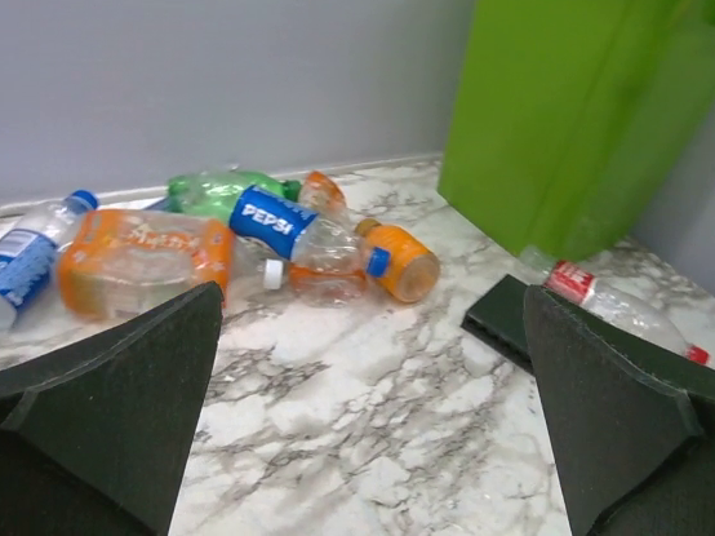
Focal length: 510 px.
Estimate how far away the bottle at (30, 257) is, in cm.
47.5
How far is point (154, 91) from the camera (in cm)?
60.3
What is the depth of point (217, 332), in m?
0.147
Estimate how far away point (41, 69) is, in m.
0.530
